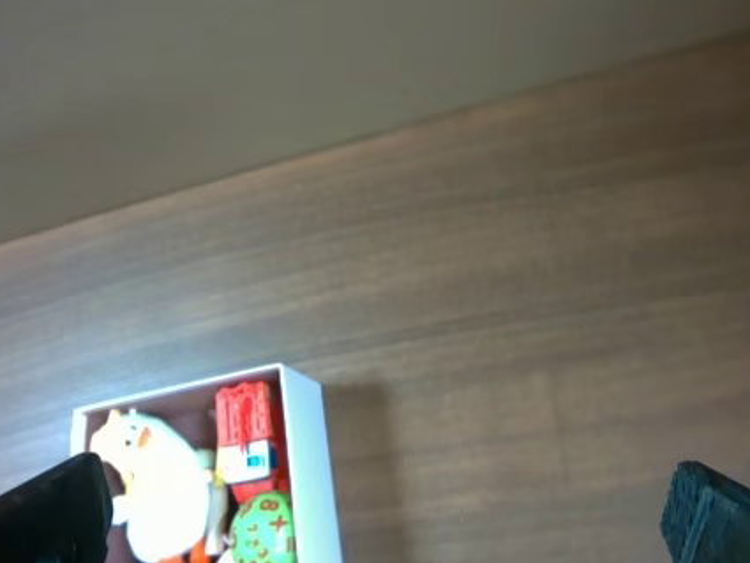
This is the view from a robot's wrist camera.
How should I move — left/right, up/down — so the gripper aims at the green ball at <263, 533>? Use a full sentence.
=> The gripper is lined up with the green ball at <263, 533> once it moves 97 millimetres to the left and 267 millimetres down.
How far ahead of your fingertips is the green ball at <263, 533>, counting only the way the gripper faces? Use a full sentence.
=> Moving straight along its axis, the tool tip reaches the level of the green ball at <263, 533> after 221 millimetres.
